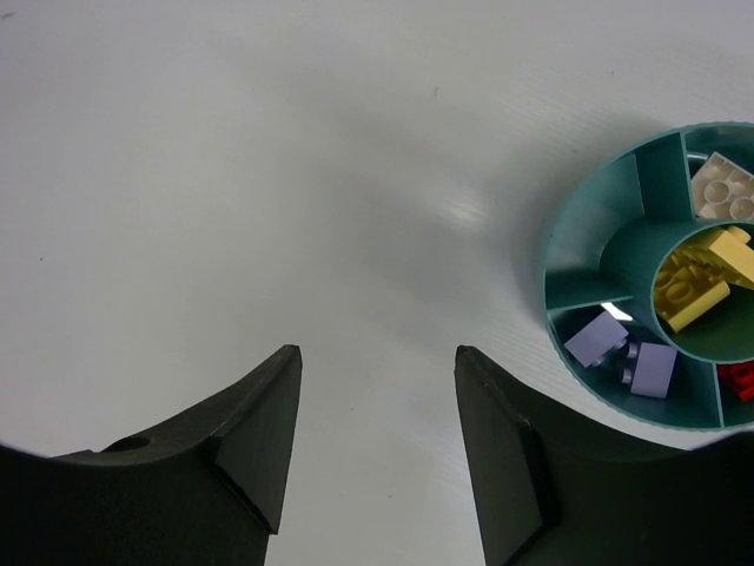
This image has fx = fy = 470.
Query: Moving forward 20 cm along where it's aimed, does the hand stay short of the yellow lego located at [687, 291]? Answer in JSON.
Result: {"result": false}
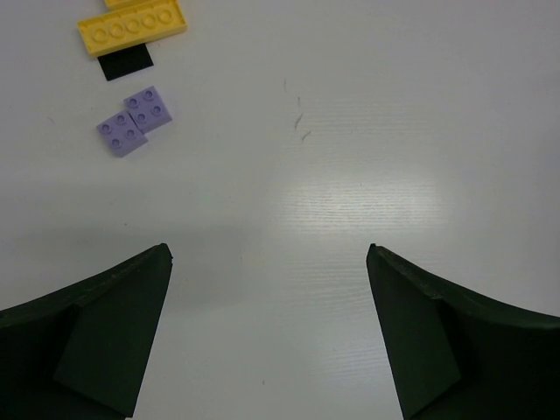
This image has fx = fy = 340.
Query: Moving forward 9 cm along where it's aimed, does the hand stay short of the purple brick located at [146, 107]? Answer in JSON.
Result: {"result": true}
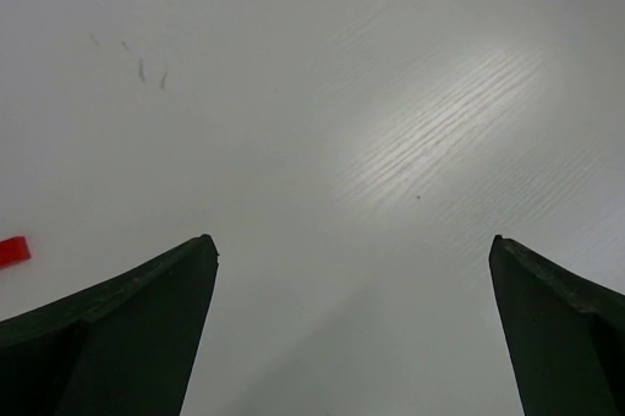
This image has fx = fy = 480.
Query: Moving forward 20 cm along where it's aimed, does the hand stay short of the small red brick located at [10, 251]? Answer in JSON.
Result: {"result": false}
